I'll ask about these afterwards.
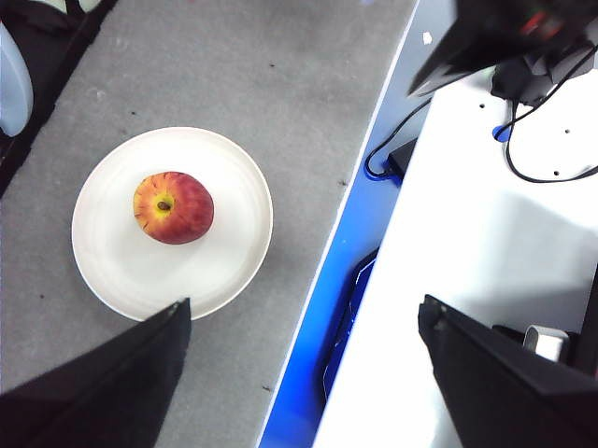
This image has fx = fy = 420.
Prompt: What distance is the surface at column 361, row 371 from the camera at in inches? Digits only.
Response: 15.6

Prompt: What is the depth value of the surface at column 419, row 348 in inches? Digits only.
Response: 15.8

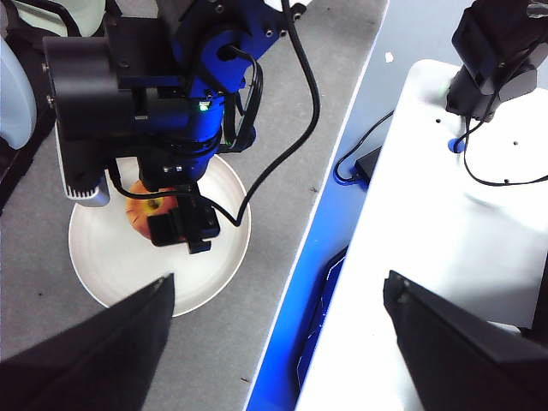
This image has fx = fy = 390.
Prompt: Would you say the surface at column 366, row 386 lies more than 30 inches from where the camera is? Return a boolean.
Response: false

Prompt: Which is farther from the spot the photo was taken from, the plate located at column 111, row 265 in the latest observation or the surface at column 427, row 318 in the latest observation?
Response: plate located at column 111, row 265 in the latest observation

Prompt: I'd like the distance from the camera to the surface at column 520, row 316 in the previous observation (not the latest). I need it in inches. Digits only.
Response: 16.1

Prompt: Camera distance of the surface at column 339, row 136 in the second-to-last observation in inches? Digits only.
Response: 18.2

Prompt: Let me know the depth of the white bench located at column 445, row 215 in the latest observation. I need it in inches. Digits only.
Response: 17.2

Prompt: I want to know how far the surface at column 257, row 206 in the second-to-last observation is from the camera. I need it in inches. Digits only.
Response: 17.3

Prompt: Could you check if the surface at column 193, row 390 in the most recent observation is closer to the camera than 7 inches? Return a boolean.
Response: false

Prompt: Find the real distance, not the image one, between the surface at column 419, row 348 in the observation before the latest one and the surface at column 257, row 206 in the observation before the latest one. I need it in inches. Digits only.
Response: 8.3

